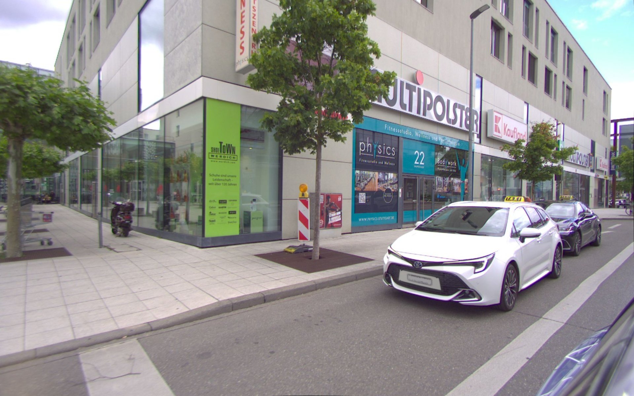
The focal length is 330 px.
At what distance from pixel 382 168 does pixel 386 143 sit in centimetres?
100

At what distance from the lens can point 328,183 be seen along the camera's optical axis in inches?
427

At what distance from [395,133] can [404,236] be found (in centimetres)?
864

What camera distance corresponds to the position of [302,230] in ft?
26.9

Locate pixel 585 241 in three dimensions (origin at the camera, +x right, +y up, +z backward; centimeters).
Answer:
(753, -126, -906)

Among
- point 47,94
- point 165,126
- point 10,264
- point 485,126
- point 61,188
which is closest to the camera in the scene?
point 10,264

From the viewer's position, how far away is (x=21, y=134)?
25.1 ft

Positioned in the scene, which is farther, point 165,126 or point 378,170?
point 378,170

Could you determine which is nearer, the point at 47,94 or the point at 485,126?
the point at 47,94

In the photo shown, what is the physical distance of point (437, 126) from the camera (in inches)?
601

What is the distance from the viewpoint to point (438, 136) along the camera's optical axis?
1536 cm

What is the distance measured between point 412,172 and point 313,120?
844cm

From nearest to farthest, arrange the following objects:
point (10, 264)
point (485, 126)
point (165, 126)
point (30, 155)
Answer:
1. point (10, 264)
2. point (165, 126)
3. point (30, 155)
4. point (485, 126)

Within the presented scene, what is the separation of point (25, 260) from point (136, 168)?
650 inches

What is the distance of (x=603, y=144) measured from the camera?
42209 millimetres

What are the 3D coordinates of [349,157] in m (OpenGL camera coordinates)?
(1.30, 1.23, -11.49)

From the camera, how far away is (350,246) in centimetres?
887

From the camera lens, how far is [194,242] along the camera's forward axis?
8.44 m

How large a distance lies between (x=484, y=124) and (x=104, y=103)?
1838cm

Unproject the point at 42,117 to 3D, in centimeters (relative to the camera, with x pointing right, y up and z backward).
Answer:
(-565, 153, -684)

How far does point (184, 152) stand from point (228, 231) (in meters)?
4.03

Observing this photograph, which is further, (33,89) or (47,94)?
(47,94)

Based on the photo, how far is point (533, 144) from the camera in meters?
17.6
